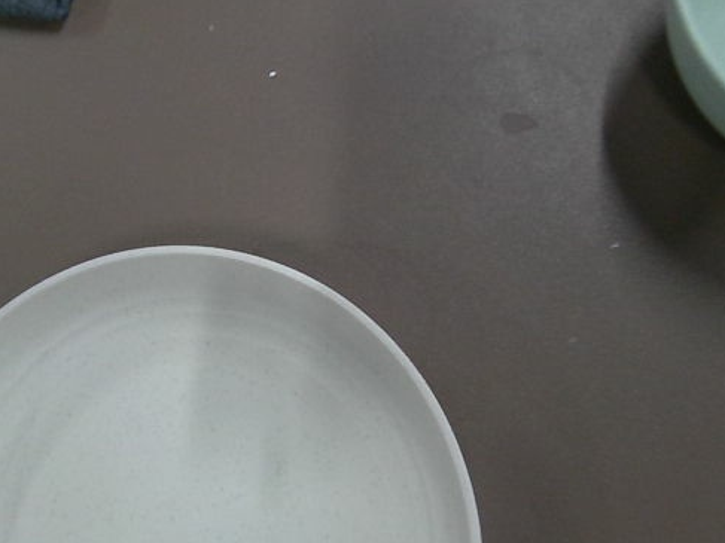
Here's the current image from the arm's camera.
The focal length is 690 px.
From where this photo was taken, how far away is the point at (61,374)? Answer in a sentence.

The point at (61,374) has a depth from the camera of 9.8 inches.

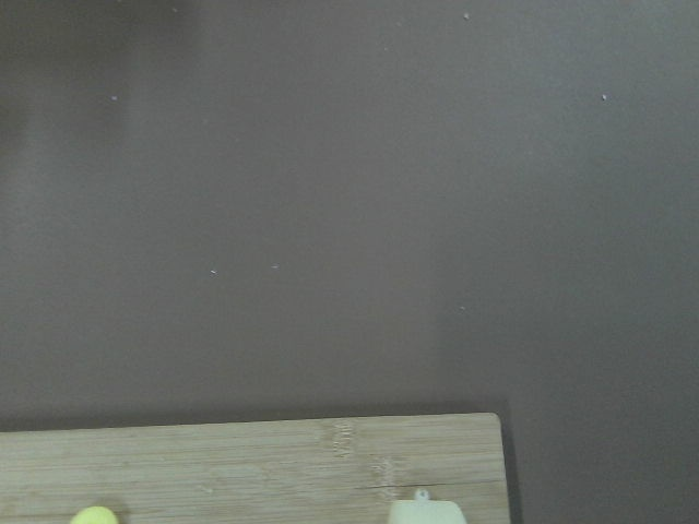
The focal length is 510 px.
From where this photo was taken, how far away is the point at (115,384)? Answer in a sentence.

The point at (115,384) has a depth from the camera of 10.8 inches.

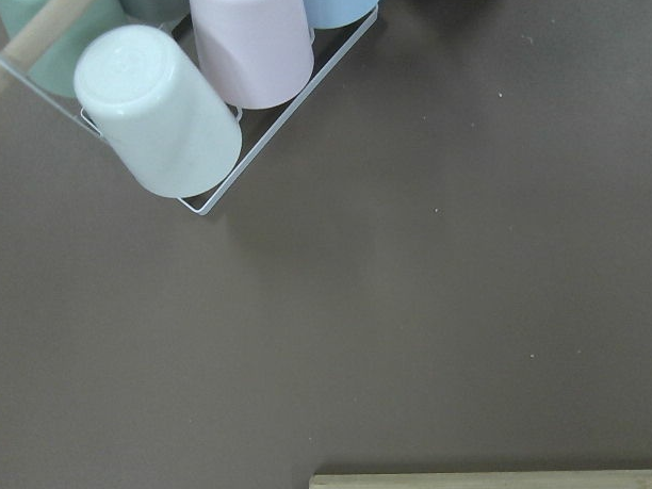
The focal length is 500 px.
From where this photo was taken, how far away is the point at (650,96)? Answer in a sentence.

The point at (650,96) has a depth from the camera of 15.7 inches.

